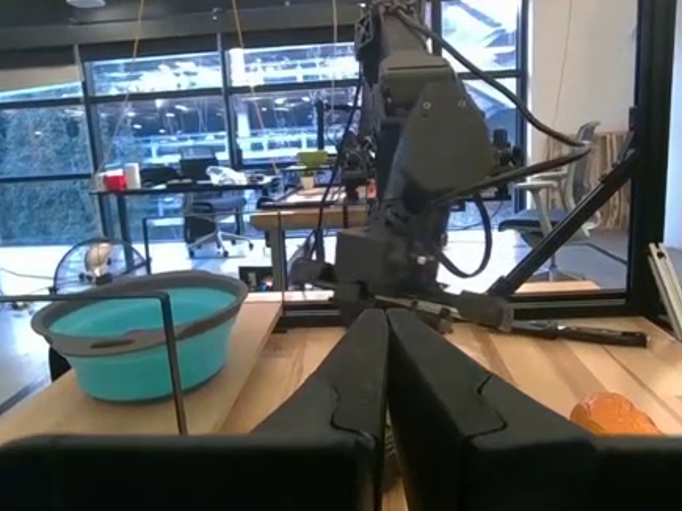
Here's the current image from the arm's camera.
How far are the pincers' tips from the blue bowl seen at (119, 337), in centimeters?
35.1
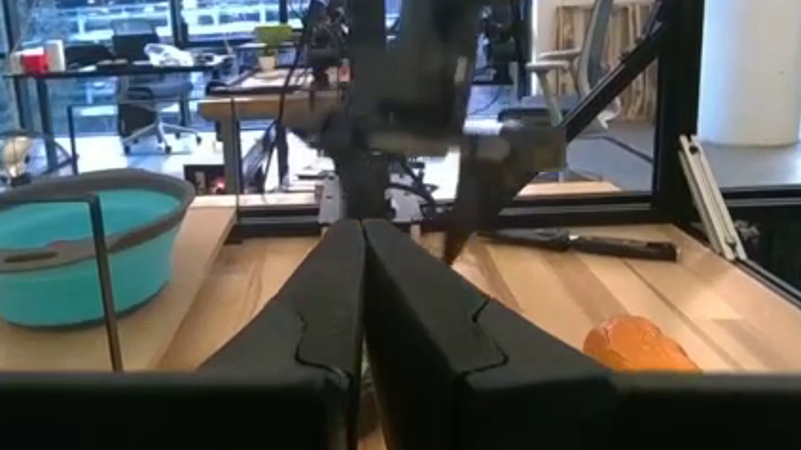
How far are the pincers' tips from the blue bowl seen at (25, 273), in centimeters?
37.0
